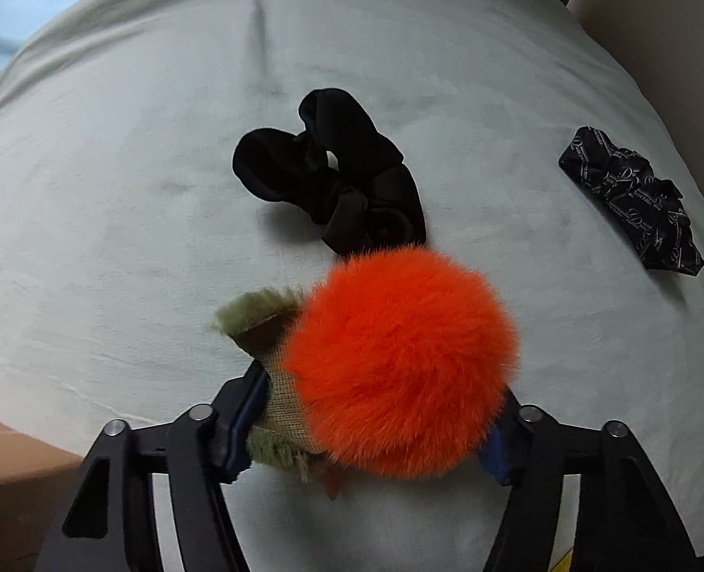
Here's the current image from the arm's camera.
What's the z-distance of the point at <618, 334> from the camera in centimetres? 10.5 cm
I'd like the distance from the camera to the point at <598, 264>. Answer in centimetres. 11.5 cm
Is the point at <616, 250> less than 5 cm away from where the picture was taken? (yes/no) No
